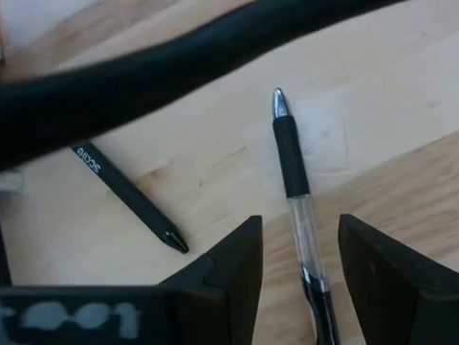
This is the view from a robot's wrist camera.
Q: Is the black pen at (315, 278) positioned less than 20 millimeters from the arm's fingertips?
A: no
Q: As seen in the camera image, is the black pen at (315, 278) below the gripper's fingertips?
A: yes
